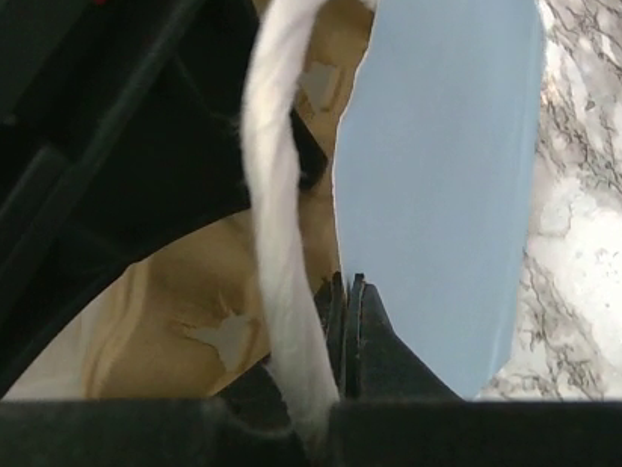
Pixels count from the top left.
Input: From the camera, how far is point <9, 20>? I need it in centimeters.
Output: It's 9.2 centimeters away.
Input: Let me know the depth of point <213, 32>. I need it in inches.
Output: It's about 5.2 inches away.
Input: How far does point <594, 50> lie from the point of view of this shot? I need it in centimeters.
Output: It's about 37.1 centimeters away.
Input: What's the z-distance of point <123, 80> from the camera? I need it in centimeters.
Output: Roughly 10.9 centimeters.
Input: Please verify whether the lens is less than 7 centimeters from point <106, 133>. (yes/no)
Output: no
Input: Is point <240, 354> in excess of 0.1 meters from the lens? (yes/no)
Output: yes
